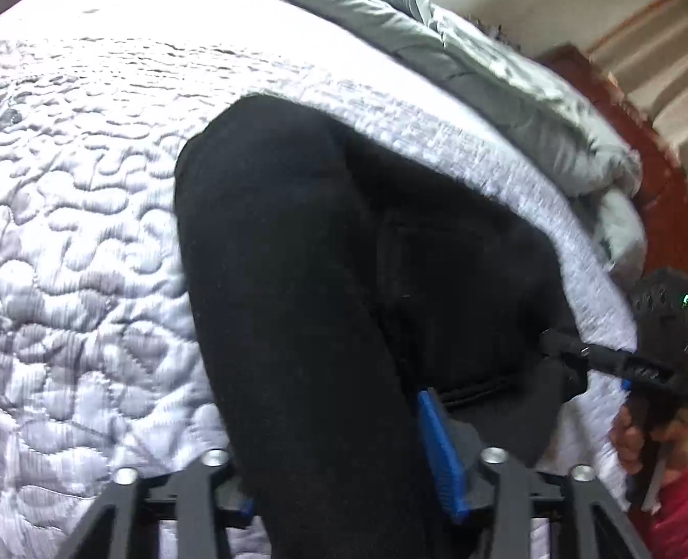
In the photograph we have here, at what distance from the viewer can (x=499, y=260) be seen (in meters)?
0.177

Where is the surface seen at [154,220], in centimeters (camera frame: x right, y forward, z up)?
(-9.8, 14.1, 3.3)

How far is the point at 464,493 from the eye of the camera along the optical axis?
2.43 inches

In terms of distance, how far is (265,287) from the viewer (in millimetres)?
89

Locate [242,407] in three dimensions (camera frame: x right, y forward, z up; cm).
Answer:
(-2.8, 7.9, -3.5)

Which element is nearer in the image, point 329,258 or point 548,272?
point 329,258

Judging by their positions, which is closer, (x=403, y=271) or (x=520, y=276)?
(x=403, y=271)

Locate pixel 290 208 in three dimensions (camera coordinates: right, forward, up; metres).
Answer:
(-0.017, 0.097, 0.022)

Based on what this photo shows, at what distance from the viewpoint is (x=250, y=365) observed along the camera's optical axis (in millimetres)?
82

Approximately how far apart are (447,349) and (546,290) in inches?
4.61

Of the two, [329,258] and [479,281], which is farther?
[479,281]

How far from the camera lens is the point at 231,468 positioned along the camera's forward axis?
71 mm

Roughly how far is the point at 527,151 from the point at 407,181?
2.526 ft

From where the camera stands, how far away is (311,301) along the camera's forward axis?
0.093m

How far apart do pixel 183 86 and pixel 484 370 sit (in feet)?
1.028

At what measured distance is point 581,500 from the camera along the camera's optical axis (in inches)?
1.80

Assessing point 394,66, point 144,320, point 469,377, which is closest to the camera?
point 144,320

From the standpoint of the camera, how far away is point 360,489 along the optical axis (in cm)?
7.6

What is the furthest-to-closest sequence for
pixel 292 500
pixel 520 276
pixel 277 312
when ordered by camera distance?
1. pixel 520 276
2. pixel 277 312
3. pixel 292 500

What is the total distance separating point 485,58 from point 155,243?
2.934 ft

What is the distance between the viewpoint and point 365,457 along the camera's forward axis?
8.1 centimetres

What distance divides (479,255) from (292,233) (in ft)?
0.384

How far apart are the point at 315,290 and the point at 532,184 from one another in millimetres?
664
